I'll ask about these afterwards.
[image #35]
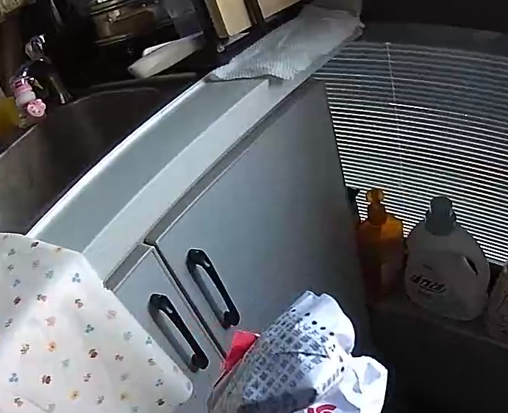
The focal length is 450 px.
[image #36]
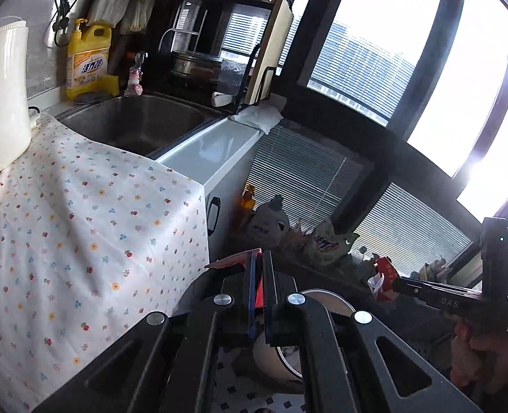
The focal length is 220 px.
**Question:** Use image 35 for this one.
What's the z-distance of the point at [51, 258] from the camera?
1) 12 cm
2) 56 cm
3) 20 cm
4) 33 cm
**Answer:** 4)

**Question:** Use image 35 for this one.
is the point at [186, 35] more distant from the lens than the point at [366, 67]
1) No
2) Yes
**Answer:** 1)

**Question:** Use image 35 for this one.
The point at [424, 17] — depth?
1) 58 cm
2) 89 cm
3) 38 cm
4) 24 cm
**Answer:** 1)

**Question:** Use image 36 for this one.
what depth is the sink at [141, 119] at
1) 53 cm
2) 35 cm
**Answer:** 1)

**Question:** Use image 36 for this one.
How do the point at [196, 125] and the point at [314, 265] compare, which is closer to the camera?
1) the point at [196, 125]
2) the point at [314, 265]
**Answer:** 1)

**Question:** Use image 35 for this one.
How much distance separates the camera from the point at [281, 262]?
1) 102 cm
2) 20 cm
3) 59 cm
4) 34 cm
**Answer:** 3)

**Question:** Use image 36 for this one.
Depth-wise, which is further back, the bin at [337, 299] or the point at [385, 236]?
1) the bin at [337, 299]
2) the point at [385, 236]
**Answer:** 2)

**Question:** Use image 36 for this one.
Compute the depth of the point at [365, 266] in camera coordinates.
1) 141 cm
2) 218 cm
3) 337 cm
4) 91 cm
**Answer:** 4)

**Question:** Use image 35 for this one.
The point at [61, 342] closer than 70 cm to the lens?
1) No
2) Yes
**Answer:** 2)

